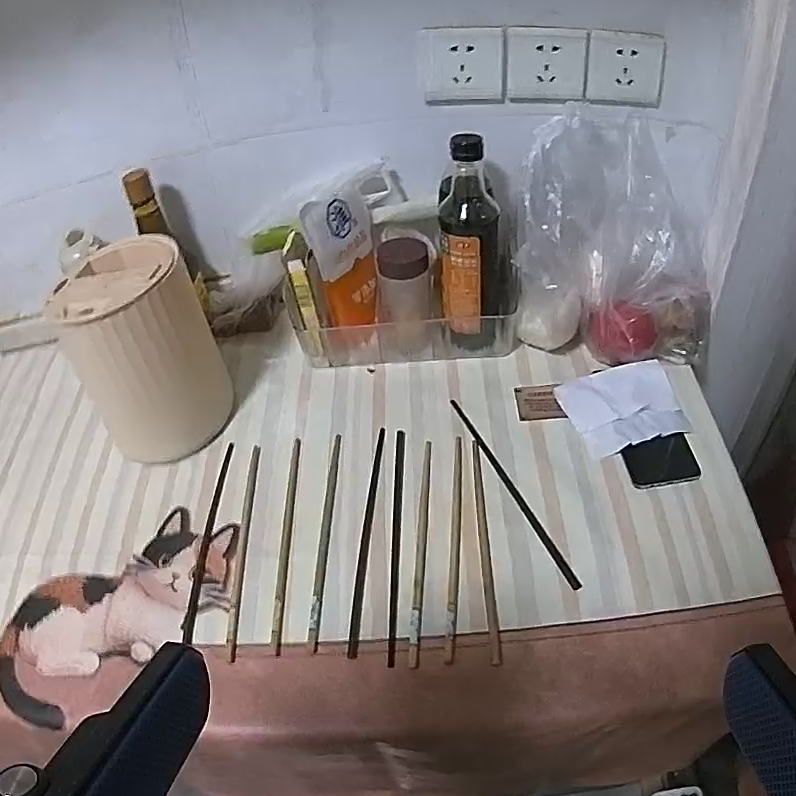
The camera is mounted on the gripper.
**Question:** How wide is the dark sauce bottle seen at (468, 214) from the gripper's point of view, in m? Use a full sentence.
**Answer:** The dark sauce bottle seen at (468, 214) measures 0.061 meters across.

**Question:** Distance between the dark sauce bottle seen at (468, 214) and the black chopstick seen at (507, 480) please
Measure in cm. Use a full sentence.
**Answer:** The real-world distance between the dark sauce bottle seen at (468, 214) and the black chopstick seen at (507, 480) is approximately 26.3 centimeters.

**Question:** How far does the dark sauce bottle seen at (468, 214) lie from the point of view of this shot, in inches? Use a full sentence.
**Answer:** From the lens, the dark sauce bottle seen at (468, 214) is about 22.5 inches away.

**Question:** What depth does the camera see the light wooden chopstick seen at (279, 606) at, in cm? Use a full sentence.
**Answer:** Along the camera's viewing axis, the light wooden chopstick seen at (279, 606) is 49.9 centimeters out.

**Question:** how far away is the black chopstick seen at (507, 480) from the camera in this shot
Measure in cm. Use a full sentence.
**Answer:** The camera sees the black chopstick seen at (507, 480) at a depth of 57.6 centimeters.

